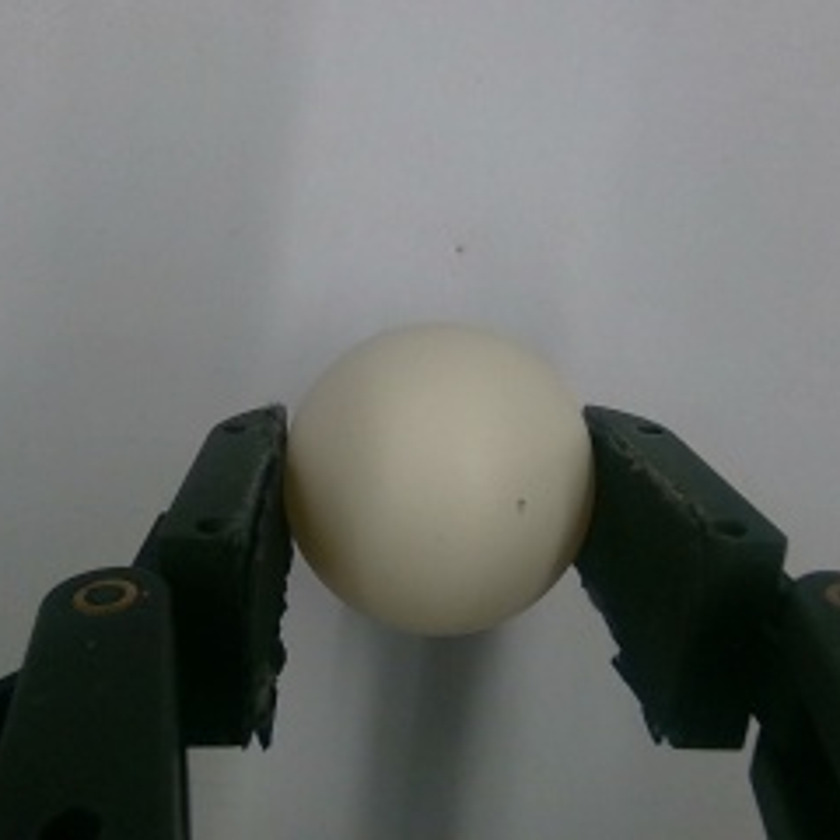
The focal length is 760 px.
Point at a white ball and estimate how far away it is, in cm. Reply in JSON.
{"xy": [435, 449], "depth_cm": 7.3}
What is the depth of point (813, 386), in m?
0.131
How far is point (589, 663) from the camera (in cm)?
13.4
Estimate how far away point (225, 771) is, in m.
0.140
